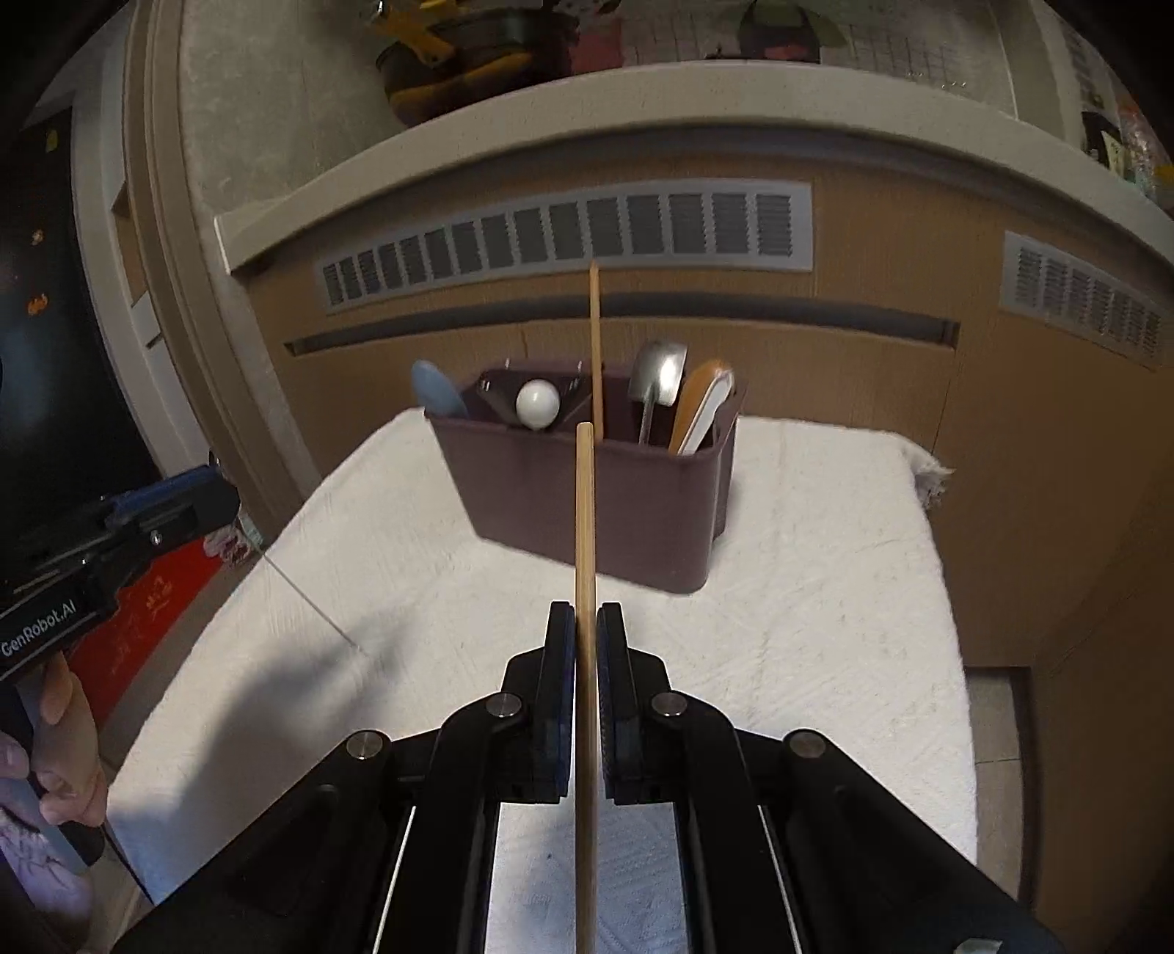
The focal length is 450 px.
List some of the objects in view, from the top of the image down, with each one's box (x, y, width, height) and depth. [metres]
metal spatula: [628, 341, 59, 103], 0.268 m
wooden handled utensil: [668, 359, 66, 97], 0.242 m
blue spoon: [411, 360, 58, 58], 0.254 m
white ball-shaped utensil: [515, 379, 45, 52], 0.218 m
white tablecloth: [110, 410, 866, 544], 0.241 m

